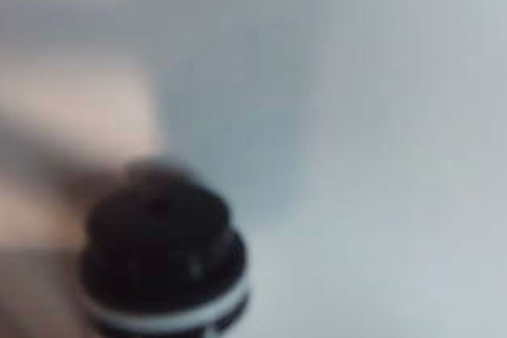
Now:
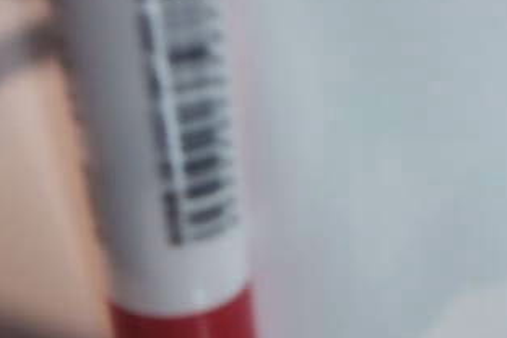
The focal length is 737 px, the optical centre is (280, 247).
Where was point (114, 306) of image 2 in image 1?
moved
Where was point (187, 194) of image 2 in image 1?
moved
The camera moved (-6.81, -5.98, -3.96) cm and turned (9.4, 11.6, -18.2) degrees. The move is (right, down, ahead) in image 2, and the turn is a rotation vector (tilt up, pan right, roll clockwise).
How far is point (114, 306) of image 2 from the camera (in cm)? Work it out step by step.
In image 1: it moved, so can't triangulate
Estimated depth ~ 7.3 cm
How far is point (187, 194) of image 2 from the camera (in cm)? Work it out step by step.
In image 1: it moved, so can't triangulate
Estimated depth ~ 6.6 cm
